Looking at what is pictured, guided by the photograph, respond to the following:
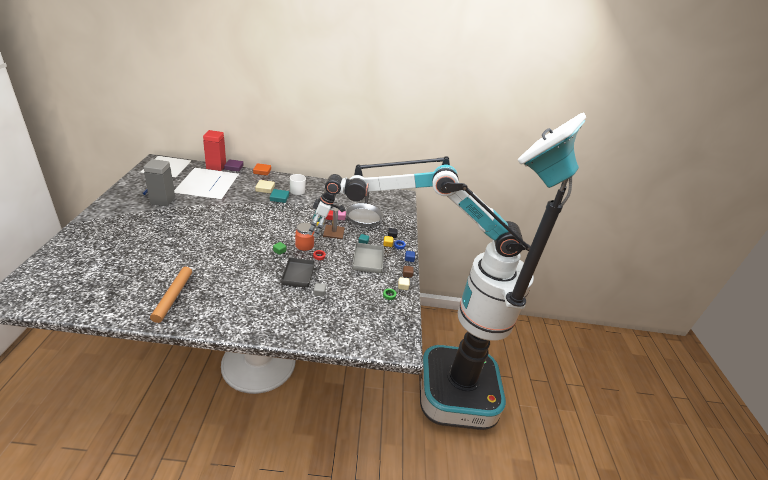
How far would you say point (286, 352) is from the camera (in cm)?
160.2

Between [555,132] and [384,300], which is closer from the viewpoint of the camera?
[555,132]

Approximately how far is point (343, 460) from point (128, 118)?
7.511 ft

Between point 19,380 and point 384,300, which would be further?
point 19,380

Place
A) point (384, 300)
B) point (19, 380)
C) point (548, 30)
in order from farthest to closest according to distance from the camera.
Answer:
point (19, 380), point (548, 30), point (384, 300)

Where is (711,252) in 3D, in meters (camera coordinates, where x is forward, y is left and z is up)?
(2.965, -2.215, -0.085)

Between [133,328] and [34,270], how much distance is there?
55.4cm

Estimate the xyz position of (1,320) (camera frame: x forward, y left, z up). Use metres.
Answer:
(1.561, 1.362, -0.287)

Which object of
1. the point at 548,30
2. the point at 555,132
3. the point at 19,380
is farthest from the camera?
the point at 19,380

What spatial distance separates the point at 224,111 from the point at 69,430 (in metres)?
1.855

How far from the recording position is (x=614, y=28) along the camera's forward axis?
221.1 centimetres

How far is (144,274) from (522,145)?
6.845 feet

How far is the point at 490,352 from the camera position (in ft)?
9.879

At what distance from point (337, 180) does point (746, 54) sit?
2.211 m

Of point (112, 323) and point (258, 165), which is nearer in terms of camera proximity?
point (112, 323)

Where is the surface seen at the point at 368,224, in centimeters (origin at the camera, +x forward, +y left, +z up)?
(231.3, 8.2, 8.2)

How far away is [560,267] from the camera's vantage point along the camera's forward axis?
121.65 inches

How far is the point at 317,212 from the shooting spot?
1.952 metres

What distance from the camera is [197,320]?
165.8cm

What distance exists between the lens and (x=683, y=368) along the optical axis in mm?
3136

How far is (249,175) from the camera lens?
260.6 cm

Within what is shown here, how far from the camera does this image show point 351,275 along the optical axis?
6.532 feet

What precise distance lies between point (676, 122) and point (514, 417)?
193.4 cm
